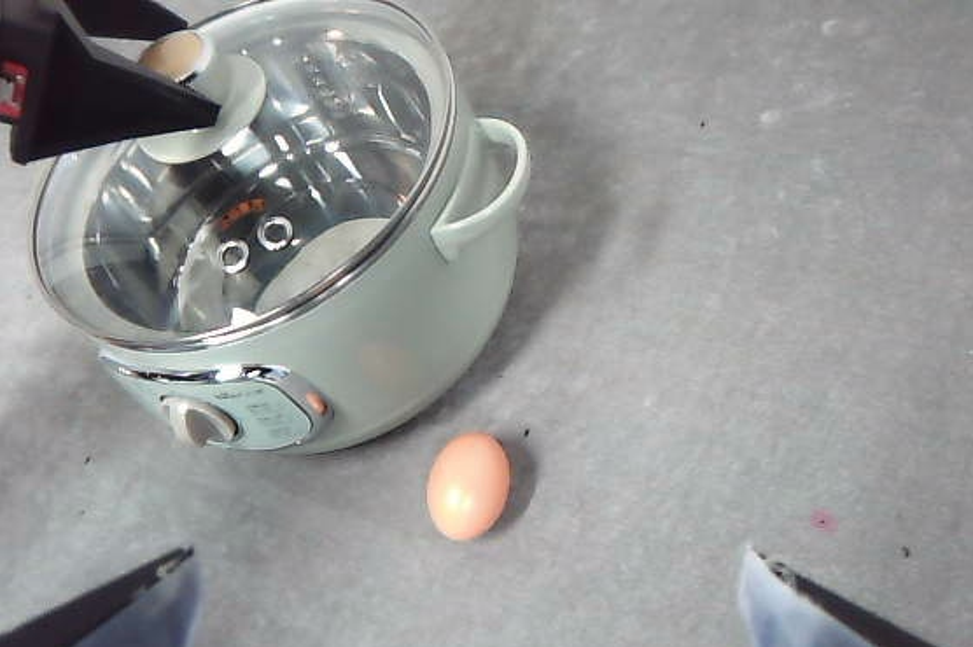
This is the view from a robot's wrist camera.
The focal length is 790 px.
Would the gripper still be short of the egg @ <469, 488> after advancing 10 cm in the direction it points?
yes

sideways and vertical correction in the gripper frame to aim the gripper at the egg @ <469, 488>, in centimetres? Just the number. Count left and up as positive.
(+0.9, -10.5)

